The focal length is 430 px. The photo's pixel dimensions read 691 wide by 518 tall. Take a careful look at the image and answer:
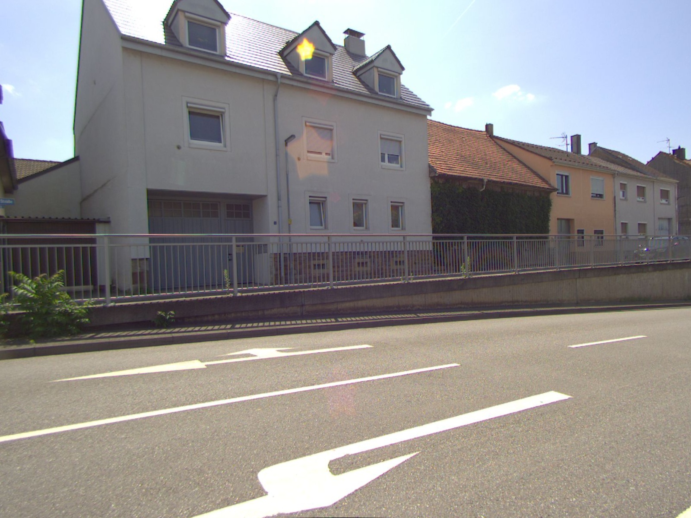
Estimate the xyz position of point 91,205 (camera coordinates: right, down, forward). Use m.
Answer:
(-10.27, -2.08, 17.13)

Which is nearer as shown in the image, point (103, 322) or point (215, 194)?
point (103, 322)

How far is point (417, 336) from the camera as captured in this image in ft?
28.3

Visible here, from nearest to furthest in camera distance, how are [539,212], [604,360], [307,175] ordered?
[604,360], [307,175], [539,212]

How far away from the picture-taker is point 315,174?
1748 cm

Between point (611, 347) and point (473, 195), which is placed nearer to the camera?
point (611, 347)

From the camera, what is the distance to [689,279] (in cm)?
2288

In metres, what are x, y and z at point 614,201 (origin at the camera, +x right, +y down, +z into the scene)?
(21.05, -4.30, 33.46)

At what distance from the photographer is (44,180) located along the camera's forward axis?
1905cm

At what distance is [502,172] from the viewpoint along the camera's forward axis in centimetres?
2529

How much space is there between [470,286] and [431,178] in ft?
30.6

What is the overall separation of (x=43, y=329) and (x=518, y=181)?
24.0 metres

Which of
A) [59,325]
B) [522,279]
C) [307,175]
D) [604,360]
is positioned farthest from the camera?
[307,175]

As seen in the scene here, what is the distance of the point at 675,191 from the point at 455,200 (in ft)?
138

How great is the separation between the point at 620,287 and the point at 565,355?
14.4 meters

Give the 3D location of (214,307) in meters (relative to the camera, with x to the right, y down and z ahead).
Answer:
(-2.78, 0.98, 8.97)

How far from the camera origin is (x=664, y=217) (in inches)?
1565

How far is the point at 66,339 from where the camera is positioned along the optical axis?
7.29m

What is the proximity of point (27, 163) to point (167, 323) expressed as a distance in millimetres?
27946

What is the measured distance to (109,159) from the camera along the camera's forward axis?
48.6 feet

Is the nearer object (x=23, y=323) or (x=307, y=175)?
(x=23, y=323)

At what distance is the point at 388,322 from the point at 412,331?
0.93 m

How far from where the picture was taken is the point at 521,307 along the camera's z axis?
537 inches
